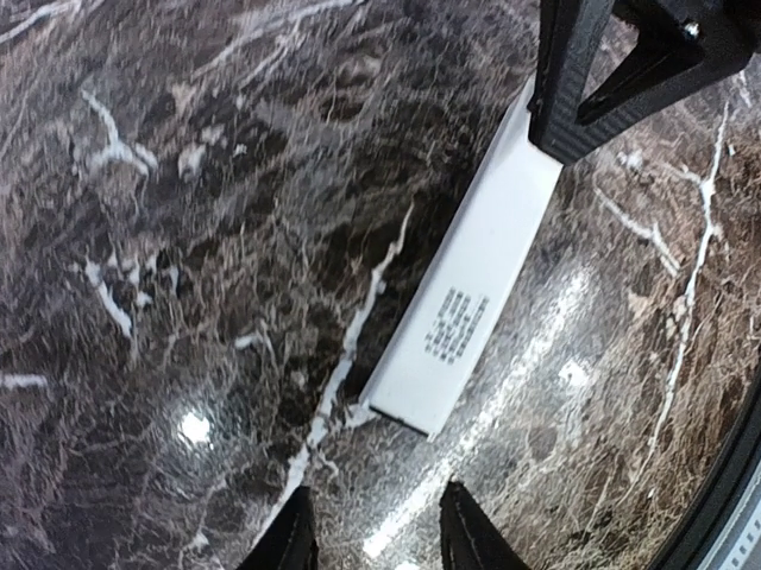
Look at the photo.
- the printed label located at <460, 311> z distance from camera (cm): 14.0
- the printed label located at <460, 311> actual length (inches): 1.0
